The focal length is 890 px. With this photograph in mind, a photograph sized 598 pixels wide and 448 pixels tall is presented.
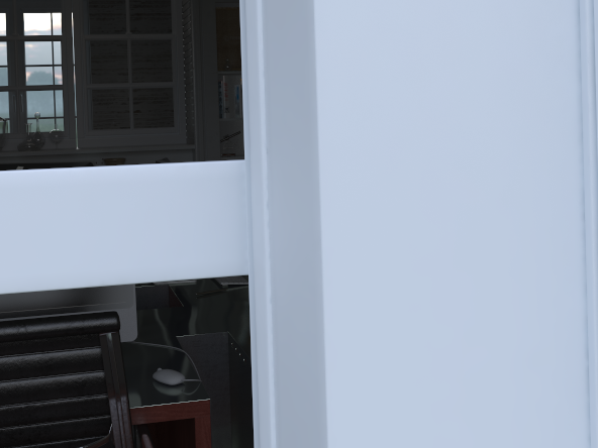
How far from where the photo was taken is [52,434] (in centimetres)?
189

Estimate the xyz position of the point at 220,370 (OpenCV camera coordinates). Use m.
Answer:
(-0.25, 0.45, 2.85)

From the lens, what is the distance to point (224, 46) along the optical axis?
588 centimetres

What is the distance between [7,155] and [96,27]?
42.0 inches

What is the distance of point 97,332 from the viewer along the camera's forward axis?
1820 mm

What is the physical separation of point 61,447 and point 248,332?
978 mm

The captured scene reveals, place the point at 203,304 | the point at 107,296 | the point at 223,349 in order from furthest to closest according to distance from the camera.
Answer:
the point at 203,304
the point at 223,349
the point at 107,296

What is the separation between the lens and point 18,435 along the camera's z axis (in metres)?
1.87

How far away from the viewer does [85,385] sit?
187cm

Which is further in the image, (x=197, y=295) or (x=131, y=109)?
(x=131, y=109)

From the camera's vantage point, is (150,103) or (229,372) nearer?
(229,372)

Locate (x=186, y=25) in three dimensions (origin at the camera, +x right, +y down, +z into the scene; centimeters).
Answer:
(-75, -132, 583)

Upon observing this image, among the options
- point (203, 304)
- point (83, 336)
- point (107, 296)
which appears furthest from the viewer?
point (203, 304)

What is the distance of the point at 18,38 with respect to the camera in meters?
5.71

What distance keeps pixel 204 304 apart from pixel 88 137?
3.02 meters

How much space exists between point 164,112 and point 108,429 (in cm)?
432

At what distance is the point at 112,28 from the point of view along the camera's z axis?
19.3 feet

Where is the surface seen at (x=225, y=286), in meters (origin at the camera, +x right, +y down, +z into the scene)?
(-0.29, 0.24, 3.56)

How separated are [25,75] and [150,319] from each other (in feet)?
10.8

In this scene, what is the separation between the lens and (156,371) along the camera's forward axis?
2363 mm

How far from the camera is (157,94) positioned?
19.7 feet

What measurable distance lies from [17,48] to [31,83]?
0.24 metres

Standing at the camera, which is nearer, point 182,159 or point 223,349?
point 223,349
